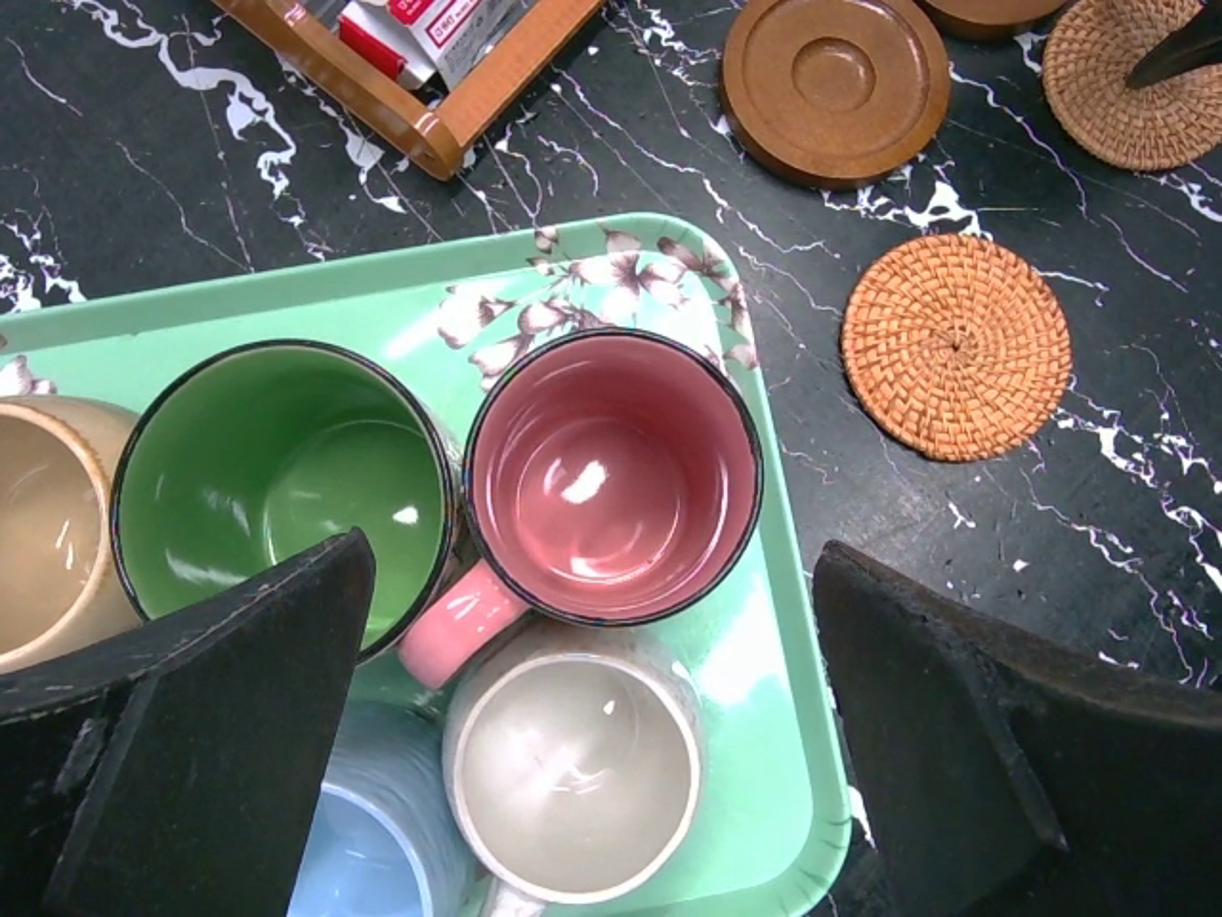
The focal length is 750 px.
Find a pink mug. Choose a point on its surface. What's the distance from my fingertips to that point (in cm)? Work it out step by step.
Where the fingertips would meet: at (587, 559), depth ≈ 14.9 cm
Pink mug: at (613, 469), depth ≈ 32.6 cm
Forward = object depth - fingertip depth = 32.6 - 14.9 = 17.7 cm
Right of the fingertips ≈ 0.9 cm
Down from the fingertips ≈ -1.7 cm
Distance = √(forward² + right² + down²) = √(17.7² + 0.9² + (-1.7)²) = 17.8 cm
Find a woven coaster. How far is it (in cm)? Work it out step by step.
Location: (957, 335)
Opposite edges: (875, 265), (1037, 427)
Span in pixels = √((1037 - 875)² + (427 - 265)²) = 229 px
True span ≈ 10.5 cm
Depth = focal length × true span / span in pixels = 750 × 10.5 / 229 = 34.4 cm
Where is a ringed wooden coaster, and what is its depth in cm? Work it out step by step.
Location: (833, 85)
Opposite edges: (722, 94), (948, 94)
Span in pixels = 948 - 722 = 226 px
True span ≈ 10.8 cm
Depth = focal length × true span / span in pixels = 750 × 10.8 / 226 = 35.8 cm
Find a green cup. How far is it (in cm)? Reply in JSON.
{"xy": [281, 444], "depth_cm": 29.8}
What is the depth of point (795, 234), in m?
0.354
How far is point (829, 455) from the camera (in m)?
0.341
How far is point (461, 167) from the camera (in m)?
0.352
